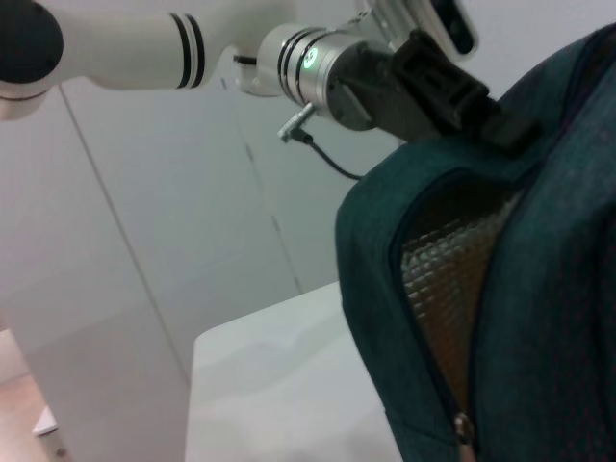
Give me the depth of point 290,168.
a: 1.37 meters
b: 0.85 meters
a
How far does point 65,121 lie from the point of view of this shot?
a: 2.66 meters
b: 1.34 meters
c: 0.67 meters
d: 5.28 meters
b
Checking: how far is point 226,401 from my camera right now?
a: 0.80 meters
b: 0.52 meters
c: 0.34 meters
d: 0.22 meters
b
